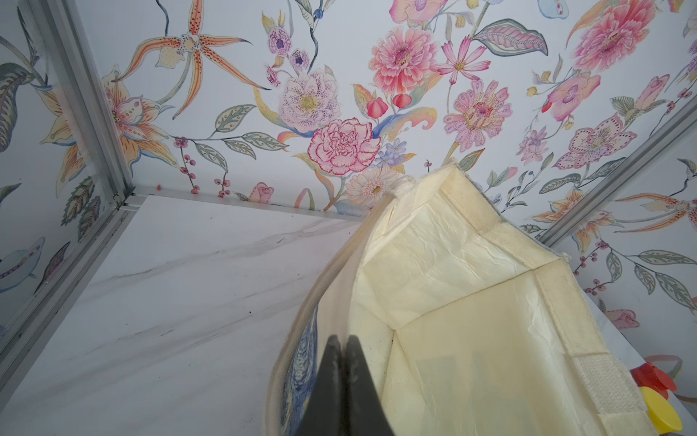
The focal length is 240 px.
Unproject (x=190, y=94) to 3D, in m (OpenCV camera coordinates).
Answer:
(-0.268, -0.191, 0.422)

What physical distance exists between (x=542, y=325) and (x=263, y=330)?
35.1 centimetres

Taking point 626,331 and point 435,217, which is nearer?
point 435,217

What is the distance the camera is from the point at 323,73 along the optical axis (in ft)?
1.42

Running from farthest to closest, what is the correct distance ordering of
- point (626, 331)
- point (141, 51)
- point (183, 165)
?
1. point (626, 331)
2. point (183, 165)
3. point (141, 51)

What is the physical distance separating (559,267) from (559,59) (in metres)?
0.47

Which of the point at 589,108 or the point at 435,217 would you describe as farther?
the point at 589,108

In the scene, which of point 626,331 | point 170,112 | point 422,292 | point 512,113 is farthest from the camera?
point 626,331

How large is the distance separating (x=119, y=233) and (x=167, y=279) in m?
0.14

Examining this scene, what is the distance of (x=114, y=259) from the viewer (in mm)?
389

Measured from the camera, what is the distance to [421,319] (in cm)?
34.2

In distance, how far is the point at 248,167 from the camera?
0.53 meters

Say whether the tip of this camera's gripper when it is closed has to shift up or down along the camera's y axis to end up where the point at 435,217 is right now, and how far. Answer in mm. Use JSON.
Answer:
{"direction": "up", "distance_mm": 46}

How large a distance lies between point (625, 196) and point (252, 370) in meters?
0.98

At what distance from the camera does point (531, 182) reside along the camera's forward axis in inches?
26.79

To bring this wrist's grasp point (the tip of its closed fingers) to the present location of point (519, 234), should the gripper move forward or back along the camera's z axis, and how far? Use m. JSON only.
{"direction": "forward", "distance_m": 0.134}

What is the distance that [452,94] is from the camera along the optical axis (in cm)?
49.3

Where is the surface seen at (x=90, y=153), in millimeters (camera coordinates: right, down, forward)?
(-445, -97, 426)

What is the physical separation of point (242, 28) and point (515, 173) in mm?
694

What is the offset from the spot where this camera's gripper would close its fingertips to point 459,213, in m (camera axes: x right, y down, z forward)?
(0.115, -0.049, 0.151)

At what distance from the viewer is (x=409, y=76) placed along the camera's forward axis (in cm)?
45.8

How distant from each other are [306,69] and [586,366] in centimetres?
49.4

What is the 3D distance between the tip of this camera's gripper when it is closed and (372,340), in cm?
28.9

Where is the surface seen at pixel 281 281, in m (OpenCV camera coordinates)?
(-0.115, 0.116, 0.444)

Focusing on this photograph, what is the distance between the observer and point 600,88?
526 mm

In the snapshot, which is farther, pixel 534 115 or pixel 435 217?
pixel 534 115

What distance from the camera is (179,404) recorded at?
29.3 centimetres
